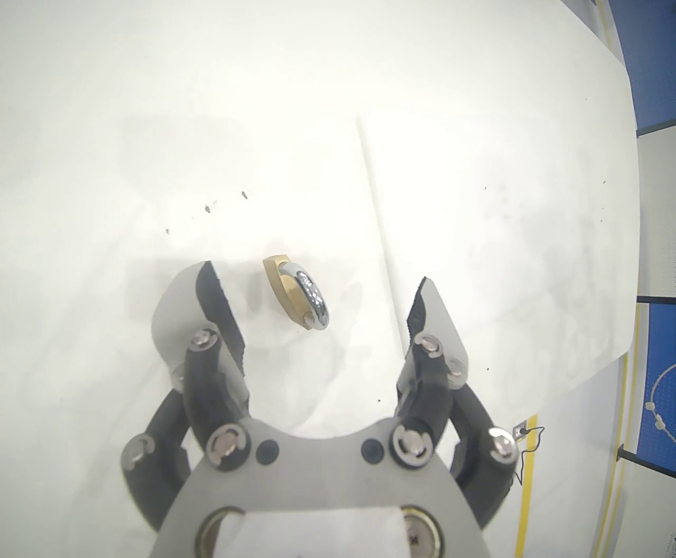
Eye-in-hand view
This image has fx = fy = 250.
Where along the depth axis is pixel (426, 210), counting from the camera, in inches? 8.4 inches
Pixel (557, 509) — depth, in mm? 1617 millimeters
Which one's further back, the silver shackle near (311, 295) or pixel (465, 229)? Pixel (465, 229)
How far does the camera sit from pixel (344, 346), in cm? 18.8 centimeters
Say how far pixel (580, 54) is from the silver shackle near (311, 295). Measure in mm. 584 millimeters
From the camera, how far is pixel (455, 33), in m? 0.222 meters
